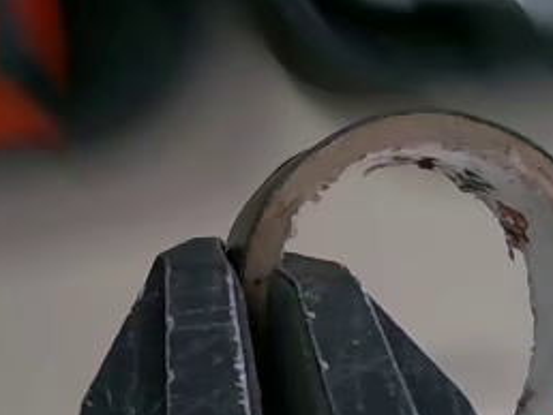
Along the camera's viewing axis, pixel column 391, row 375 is 73 mm out.
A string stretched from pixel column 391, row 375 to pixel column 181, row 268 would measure 27 mm.
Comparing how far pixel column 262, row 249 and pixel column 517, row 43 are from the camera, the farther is pixel column 517, row 43.
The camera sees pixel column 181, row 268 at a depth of 90 mm.
